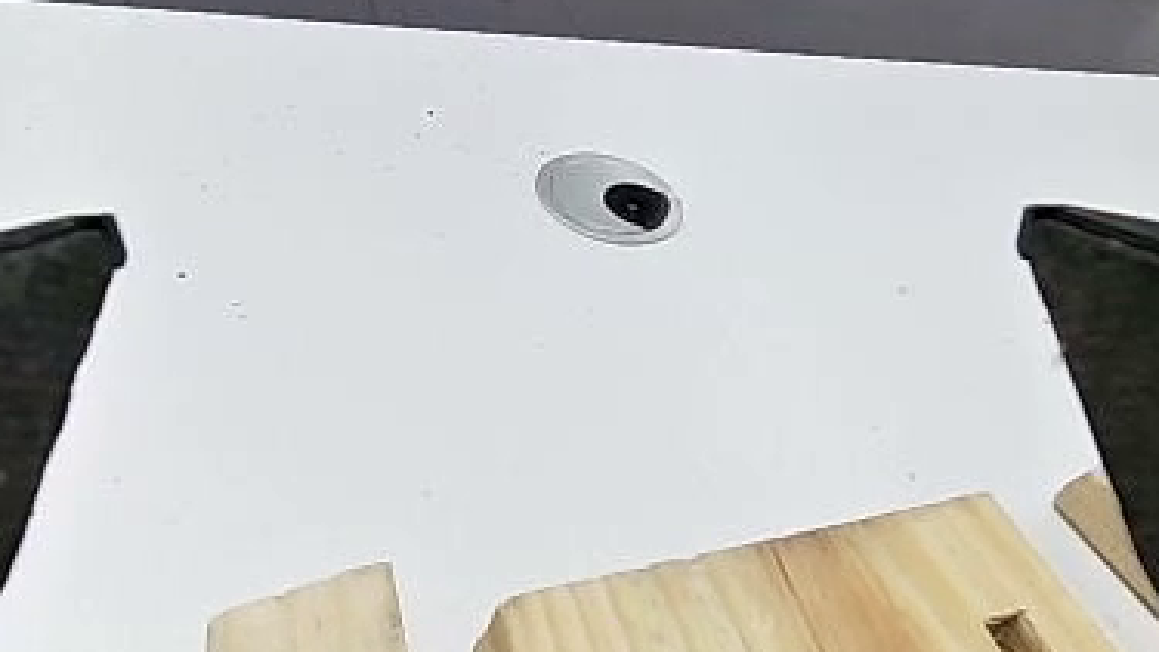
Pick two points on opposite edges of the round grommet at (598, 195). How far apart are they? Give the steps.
Physical size ≈ 6.1 cm
Opposite edges: (535, 180), (682, 217)
Size in the image = √((682 - 535)² + (217 - 180)²) = 152 px
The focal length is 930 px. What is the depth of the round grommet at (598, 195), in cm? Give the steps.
Depth = focal length · physical size / size in the image = 930 · 6.1 / 152 = 37.3 cm
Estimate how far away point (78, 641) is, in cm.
19.0
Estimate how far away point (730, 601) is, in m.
0.201
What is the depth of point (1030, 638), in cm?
21.5
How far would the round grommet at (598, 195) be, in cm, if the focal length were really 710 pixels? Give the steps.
Depth = focal length · physical size / size in the image = 710 · 6.1 / 152 = 28.5 cm
